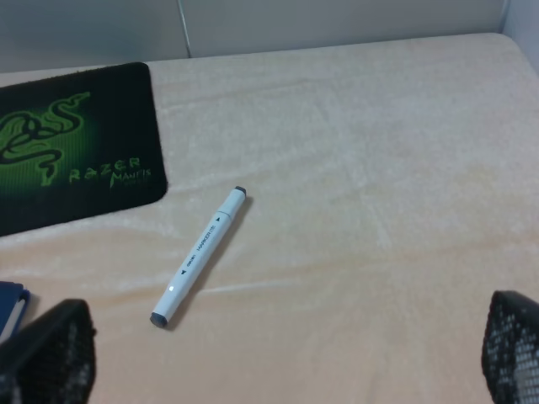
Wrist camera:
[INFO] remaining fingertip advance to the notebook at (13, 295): 25.4 cm
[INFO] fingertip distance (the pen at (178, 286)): 29.9 cm
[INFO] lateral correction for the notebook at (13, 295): left 20.7 cm
